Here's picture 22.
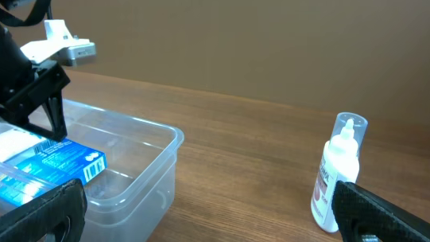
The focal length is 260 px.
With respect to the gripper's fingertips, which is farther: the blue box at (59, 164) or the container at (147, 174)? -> the blue box
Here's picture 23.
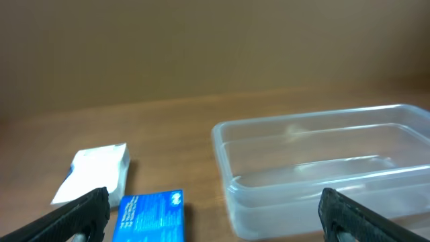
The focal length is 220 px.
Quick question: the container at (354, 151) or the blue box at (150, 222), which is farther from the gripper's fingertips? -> the container
